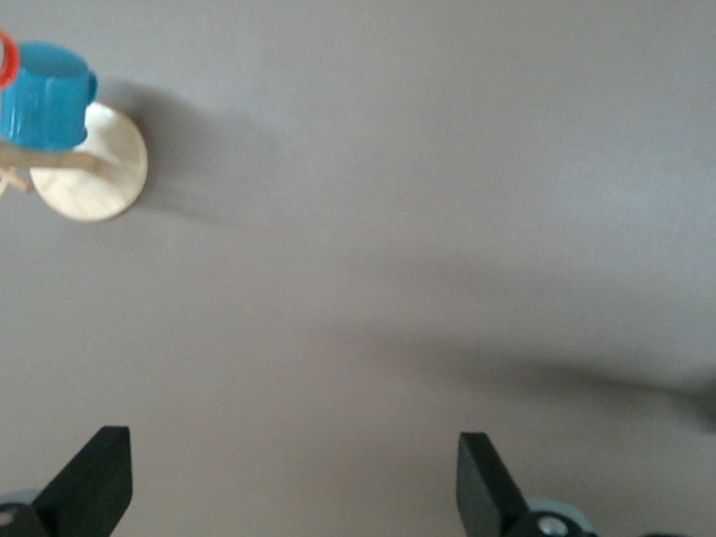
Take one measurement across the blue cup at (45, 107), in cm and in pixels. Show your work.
Physical size ≈ 8.9 cm
Endpoints: (36, 147), (59, 47)
Size in pixels = √((59 - 36)² + (147 - 47)²) = 103 px
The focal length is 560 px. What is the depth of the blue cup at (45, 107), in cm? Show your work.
Depth = focal length · physical size / size in pixels = 560 · 8.9 / 103 = 48.4 cm
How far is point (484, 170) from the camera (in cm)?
60.8
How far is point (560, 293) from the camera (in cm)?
62.3
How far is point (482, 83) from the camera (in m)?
0.596
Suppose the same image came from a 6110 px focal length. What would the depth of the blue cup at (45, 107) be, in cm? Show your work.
Depth = focal length · physical size / size in pixels = 6110 · 8.9 / 103 = 528.0 cm
